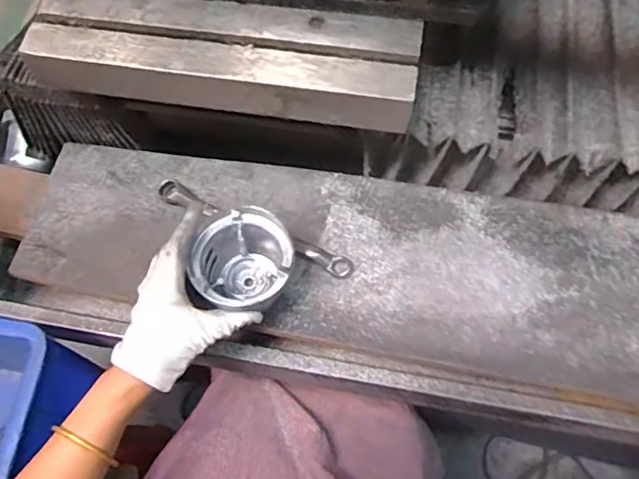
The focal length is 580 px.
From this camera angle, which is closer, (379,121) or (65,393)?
(379,121)

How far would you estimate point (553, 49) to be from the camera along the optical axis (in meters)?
0.583

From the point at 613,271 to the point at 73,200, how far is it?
548 millimetres

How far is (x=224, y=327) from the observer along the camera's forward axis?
0.489 metres

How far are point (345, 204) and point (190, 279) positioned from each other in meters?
0.195

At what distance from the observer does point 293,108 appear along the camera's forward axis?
0.499m

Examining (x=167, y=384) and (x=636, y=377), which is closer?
(x=167, y=384)

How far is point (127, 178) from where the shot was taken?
622mm

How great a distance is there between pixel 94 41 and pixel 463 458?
102.3 cm

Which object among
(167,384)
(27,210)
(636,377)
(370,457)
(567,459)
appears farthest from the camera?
(567,459)

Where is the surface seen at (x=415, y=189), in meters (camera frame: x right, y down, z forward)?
(0.100, -0.052, 0.615)

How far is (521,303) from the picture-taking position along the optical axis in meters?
0.563

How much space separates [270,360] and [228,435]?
0.429 ft

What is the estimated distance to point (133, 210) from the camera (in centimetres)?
59.8

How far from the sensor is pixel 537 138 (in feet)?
1.820

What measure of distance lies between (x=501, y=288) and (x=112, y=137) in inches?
17.10

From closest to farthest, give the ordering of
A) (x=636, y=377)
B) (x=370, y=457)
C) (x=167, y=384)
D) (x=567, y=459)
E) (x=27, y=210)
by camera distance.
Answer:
(x=167, y=384) < (x=636, y=377) < (x=27, y=210) < (x=370, y=457) < (x=567, y=459)

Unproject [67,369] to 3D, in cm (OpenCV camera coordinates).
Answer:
(-25.3, 13.0, 56.8)

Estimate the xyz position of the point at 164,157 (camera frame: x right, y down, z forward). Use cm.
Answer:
(-17.1, -9.0, 63.2)

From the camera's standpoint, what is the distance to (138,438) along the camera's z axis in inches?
42.95

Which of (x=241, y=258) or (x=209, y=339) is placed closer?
(x=209, y=339)

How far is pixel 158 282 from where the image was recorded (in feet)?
1.586

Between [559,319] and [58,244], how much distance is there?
1.630ft
